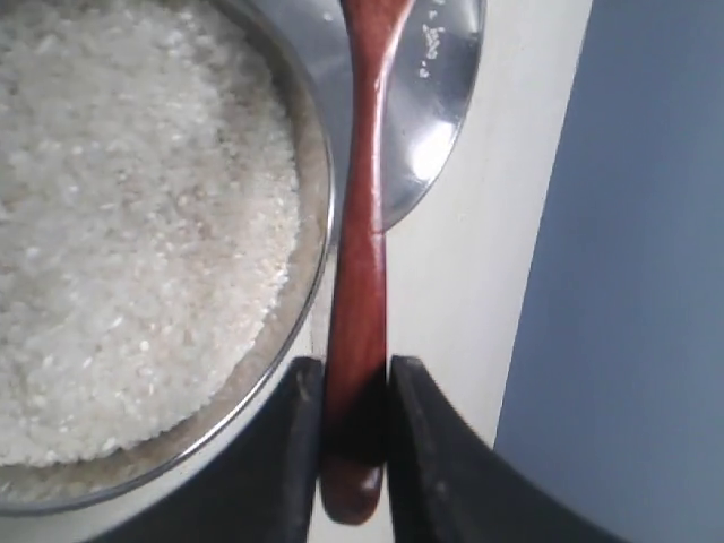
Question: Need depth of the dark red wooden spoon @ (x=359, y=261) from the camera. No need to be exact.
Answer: approximately 11 cm

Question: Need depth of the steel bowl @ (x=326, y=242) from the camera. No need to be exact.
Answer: approximately 20 cm

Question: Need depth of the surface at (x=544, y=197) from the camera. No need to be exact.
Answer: approximately 58 cm

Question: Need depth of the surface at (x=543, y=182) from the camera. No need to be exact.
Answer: approximately 56 cm

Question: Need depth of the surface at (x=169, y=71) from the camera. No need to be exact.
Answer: approximately 14 cm

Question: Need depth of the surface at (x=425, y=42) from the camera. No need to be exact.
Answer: approximately 33 cm

